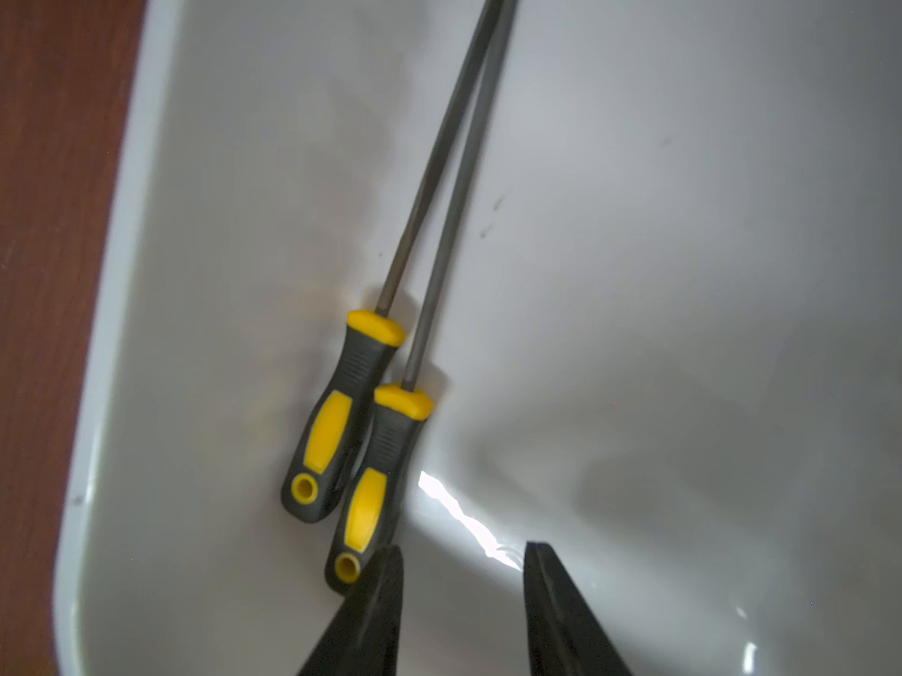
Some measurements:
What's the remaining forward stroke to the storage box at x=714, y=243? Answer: 0.04 meters
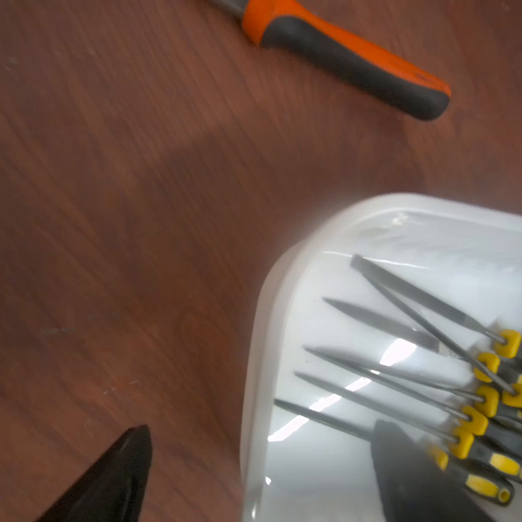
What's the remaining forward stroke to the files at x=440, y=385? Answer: 0.07 meters
